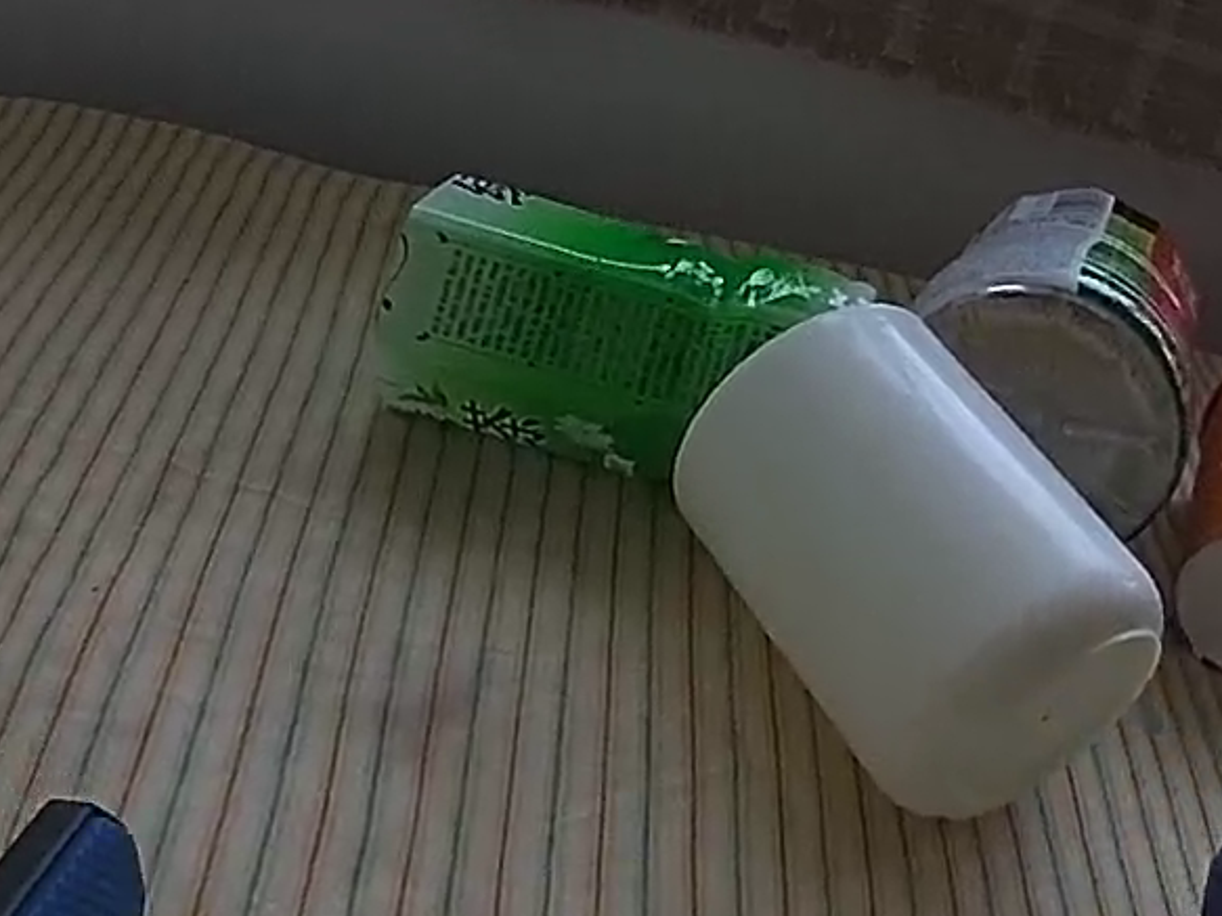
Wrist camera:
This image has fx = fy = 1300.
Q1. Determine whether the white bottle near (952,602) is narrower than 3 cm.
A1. No

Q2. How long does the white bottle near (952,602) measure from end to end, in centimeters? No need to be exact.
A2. I make the white bottle near (952,602) about 11 cm.

